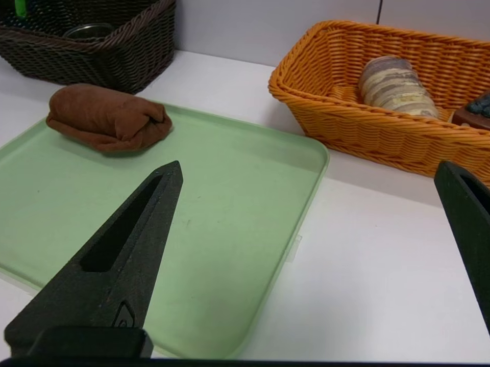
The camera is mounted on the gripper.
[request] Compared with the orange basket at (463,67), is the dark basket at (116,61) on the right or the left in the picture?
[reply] Left
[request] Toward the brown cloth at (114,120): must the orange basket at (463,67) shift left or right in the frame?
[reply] Left
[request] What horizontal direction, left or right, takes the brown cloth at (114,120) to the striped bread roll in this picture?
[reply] Right
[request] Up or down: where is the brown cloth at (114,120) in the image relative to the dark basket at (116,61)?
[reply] Down
